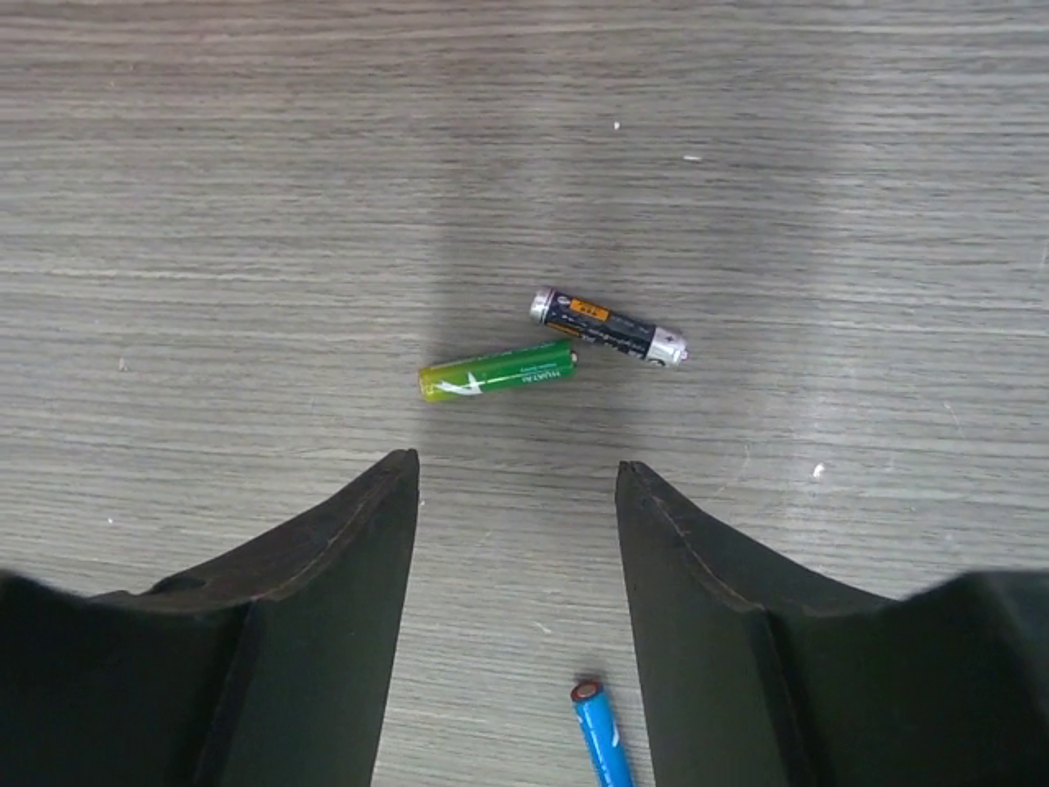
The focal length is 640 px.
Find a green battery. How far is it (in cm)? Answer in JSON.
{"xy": [548, 361], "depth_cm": 17.0}
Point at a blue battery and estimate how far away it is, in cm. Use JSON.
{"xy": [592, 704], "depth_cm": 18.4}
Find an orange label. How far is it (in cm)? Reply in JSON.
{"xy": [581, 307], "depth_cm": 16.8}
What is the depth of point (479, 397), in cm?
18.4
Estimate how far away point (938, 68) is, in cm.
15.6
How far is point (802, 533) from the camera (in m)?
0.18
